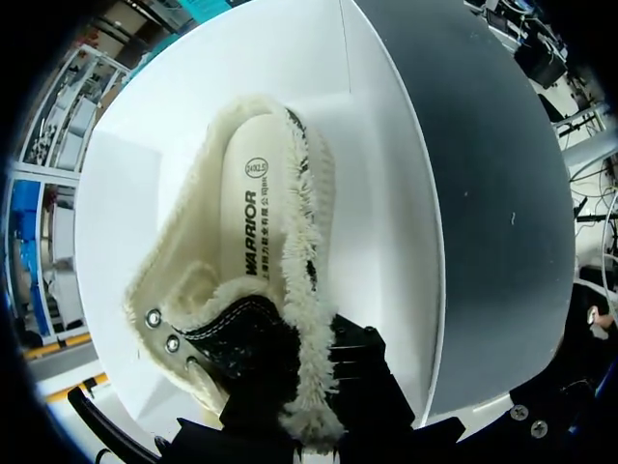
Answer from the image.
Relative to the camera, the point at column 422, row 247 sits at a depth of 172 mm.
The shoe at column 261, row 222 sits 108 mm from the camera.
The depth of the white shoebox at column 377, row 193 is 178 mm.
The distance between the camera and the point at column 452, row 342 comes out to 164 mm.
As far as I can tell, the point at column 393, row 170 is 176 mm from the camera.
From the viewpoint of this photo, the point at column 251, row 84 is 149 mm away.
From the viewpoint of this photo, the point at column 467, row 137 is 160 mm away.
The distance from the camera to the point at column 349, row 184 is 181 mm.
